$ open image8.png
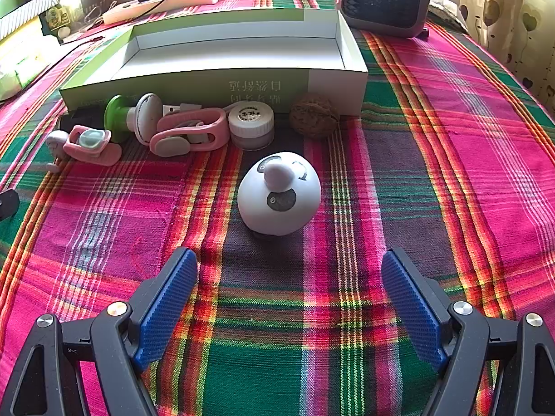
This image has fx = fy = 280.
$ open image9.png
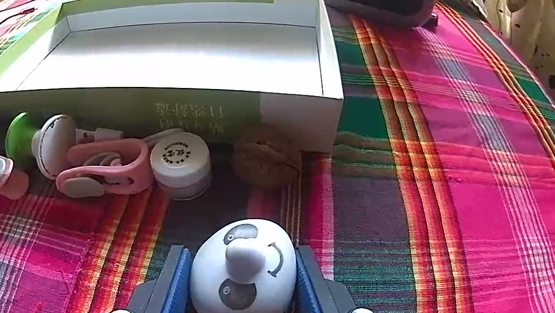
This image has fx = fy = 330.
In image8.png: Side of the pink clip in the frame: left.
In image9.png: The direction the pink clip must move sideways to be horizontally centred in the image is right.
